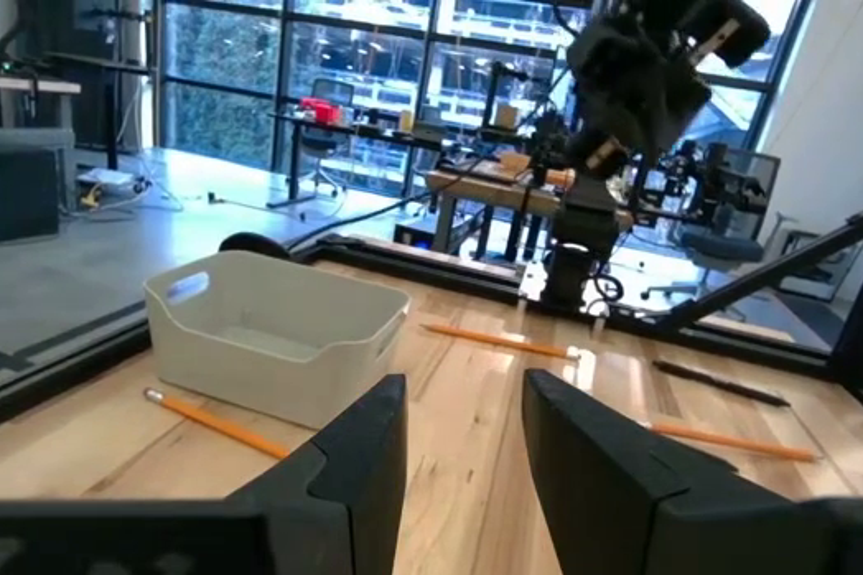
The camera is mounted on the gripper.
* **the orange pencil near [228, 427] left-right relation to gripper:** left
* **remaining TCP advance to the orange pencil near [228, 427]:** 0.238 m
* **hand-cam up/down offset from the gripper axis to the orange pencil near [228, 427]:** down 0.164 m
